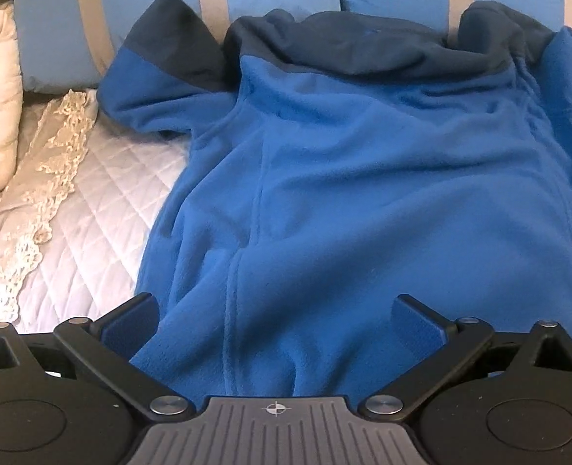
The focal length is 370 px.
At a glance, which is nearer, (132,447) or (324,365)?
(132,447)

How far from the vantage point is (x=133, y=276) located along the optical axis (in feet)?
1.029

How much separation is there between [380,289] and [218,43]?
40.0 cm

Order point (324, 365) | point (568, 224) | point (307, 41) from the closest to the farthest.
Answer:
point (324, 365) < point (568, 224) < point (307, 41)

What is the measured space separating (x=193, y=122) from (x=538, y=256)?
0.379m

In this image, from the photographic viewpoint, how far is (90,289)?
0.312 metres

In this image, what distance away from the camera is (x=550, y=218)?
0.271 m

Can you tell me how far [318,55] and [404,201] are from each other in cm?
24.0

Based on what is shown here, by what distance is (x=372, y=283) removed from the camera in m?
0.263

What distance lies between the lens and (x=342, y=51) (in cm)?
40.4

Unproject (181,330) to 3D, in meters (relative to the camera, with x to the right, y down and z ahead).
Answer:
(-0.067, 0.063, 0.223)

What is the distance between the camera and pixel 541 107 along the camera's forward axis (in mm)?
373

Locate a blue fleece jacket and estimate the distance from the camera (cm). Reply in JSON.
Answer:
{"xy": [377, 191], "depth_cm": 30.9}

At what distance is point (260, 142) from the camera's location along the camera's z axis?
14.25 inches

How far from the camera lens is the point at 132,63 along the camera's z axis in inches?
15.33

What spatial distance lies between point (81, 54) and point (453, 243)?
1.931ft

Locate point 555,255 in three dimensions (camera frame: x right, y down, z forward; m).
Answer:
(0.230, 0.022, 0.249)

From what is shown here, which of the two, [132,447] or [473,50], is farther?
[473,50]
